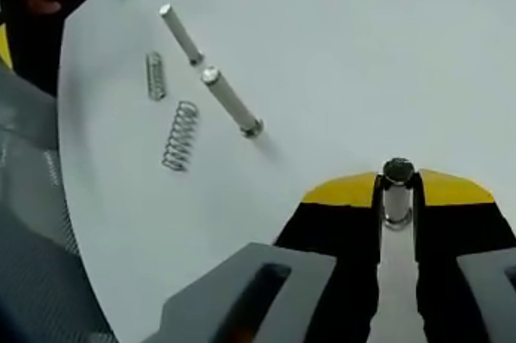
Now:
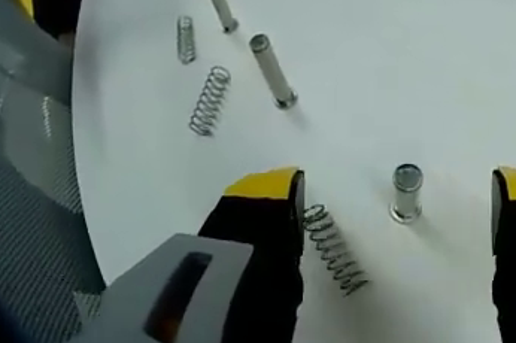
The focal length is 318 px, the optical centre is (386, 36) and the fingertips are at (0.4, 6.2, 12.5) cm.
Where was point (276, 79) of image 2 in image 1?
[237, 109]
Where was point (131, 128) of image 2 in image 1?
[113, 171]
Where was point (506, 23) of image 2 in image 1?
[479, 18]
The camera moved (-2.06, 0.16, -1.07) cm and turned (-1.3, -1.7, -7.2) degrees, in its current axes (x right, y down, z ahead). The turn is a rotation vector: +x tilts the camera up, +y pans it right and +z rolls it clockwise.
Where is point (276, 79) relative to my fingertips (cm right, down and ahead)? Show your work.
In image 1: (237, 109)
Lens distortion: too large to triangulate
Estimated depth ≈ 18.5 cm
Right of the camera ≈ -6.8 cm
Down from the camera ≈ 2.6 cm
From the fingertips = (right, down, depth) - fingertips = (-6.8, 2.6, 18.5) - (0.4, 6.2, 12.5) = (-7.2, -3.6, 6.0) cm
Would closing now pinch that exact spot? no
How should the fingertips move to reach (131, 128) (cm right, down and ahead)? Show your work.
In image 1: (113, 171)
Lens distortion: too large to triangulate
Estimated depth ≈ 18.1 cm
Right of the camera ≈ -20.0 cm
Down from the camera ≈ 7.3 cm
From the fingertips = (right, down, depth) - fingertips = (-20.0, 7.3, 18.1) - (0.4, 6.2, 12.5) = (-20.4, 1.1, 5.6) cm
Would closing now pinch that exact spot? no
